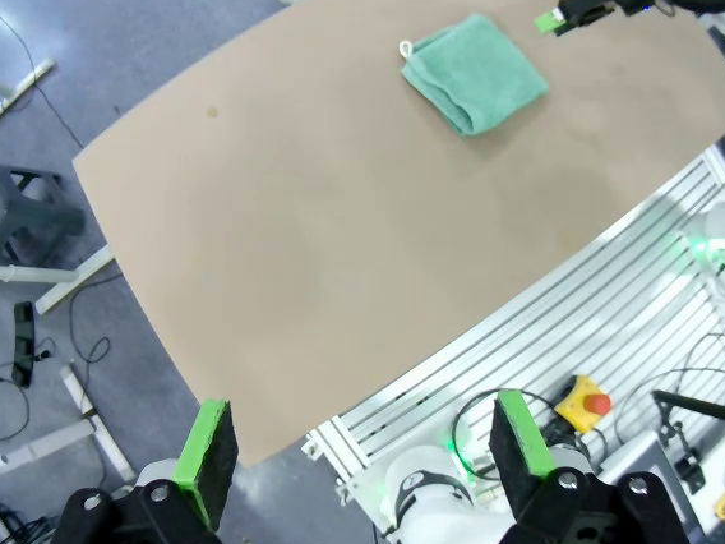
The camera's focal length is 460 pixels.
I want to know how far the spot at 54,388 is from the camera. Round it. Spell it out. -> one hundred fifty-six centimetres
Give the depth of the towel @ 474,70 relative to the camera. Round it. Spell it out. -> sixty-eight centimetres
Estimate the camera's range to the spot at 267,217. Round it. Spell it out. -> sixty-seven centimetres
camera to the spot at 458,118 longer than camera to the spot at 8,430? -> no
